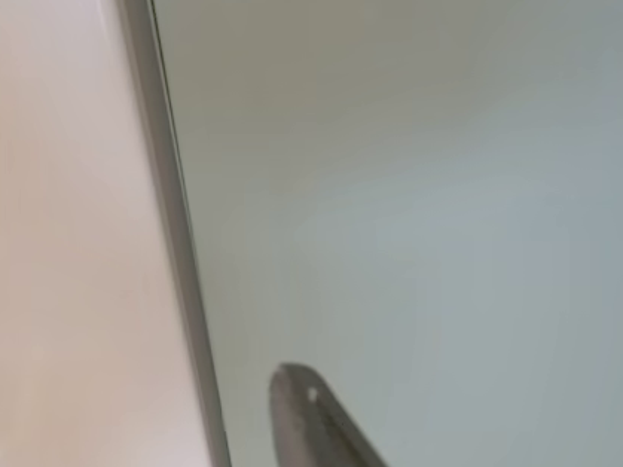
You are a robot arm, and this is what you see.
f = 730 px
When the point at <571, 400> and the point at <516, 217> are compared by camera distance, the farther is the point at <571, 400>.
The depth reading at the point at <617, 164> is 12 inches.
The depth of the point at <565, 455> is 16 inches.
